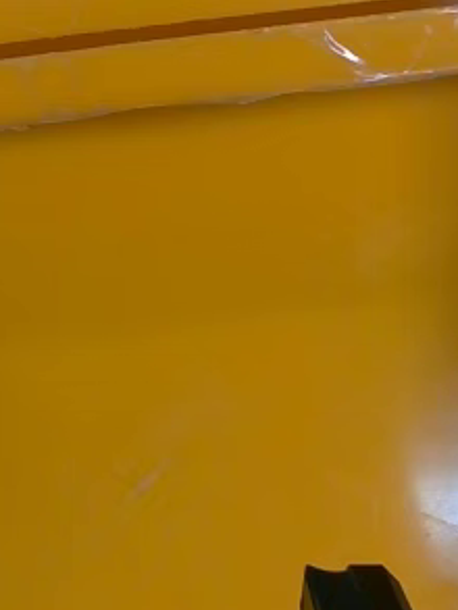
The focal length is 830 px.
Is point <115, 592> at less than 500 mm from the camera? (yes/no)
Yes.
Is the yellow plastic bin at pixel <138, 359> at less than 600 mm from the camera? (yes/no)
Yes.
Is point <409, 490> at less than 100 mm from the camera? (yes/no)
No.
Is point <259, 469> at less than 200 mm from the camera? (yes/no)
No.
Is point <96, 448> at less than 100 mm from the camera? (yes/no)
No.
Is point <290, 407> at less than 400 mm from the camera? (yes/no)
Yes.
